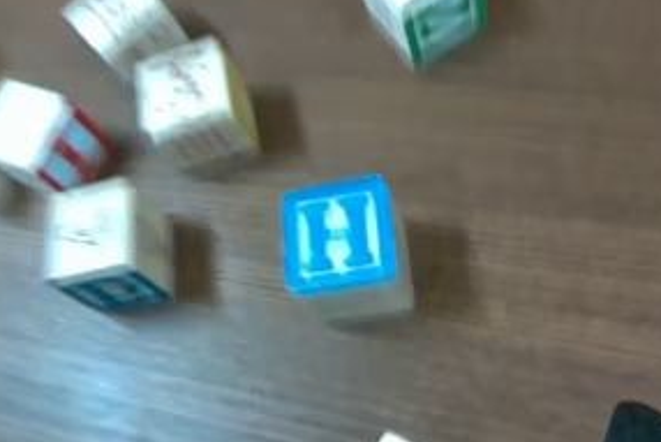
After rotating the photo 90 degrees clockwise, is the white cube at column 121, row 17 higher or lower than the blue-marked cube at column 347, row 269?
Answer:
higher
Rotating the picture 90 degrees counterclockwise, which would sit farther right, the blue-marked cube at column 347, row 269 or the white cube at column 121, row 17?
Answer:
the blue-marked cube
